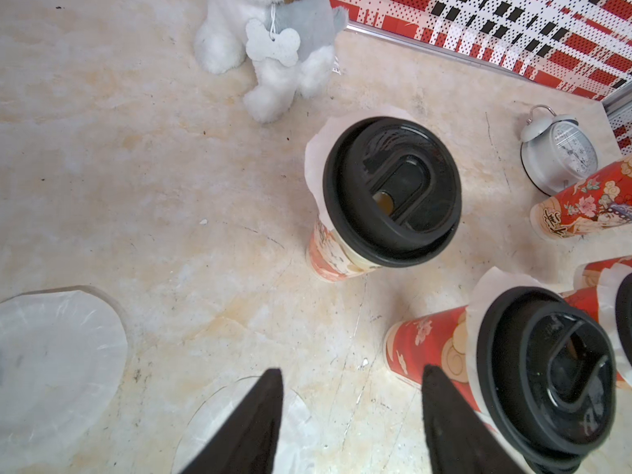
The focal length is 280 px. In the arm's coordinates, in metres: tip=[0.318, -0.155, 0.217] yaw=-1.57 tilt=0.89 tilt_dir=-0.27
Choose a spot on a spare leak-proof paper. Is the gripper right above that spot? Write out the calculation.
Spare leak-proof paper: at (37, 357)
Spot straight below the gripper: (286, 355)
Error right in the picture ≈ -0.197 m
Error up in the picture ≈ 0.002 m
Picture right, in the arm's axes = (cos(yaw), sin(yaw)) = (cos(-1.57), sin(-1.57)) = (0.001, -1.000)
Picture up, in the arm's axes = (-sin(yaw), cos(yaw)) = (1.000, 0.001)
Move = error right * picture right + error up * picture up = -0.197 * (0.001, -1.000) + 0.002 * (1.000, 0.001) = (0.002, 0.197) m
New position = tip + move = (0.318, -0.155) + (0.002, 0.197) = (0.320, 0.042) m
Distance to move = sqrt(0.002^2 + 0.197^2) = 0.197 m
Lined up (within 0.02 m)? 0.197 >= 0.02, so no
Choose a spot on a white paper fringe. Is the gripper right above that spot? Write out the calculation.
White paper fringe: at (315, 152)
Spot straight below the gripper: (286, 355)
Error right in the picture ≈ -0.010 m, ignoring height (the point only appears right of the landing spot because of the viewpoint)
Error up in the picture ≈ 0.111 m
Picture right, in the arm's axes = (cos(yaw), sin(yaw)) = (cos(-1.57), sin(-1.57)) = (0.001, -1.000)
Picture up, in the arm's axes = (-sin(yaw), cos(yaw)) = (1.000, 0.001)
Move = error right * picture right + error up * picture up = -0.010 * (0.001, -1.000) + 0.111 * (1.000, 0.001) = (0.111, 0.010) m
New position = tip + move = (0.318, -0.155) + (0.111, 0.010) = (0.429, -0.145) m
Distance to move = sqrt(0.111^2 + 0.010^2) = 0.111 m
Lined up (within 0.02 m)? 0.111 >= 0.02, so no
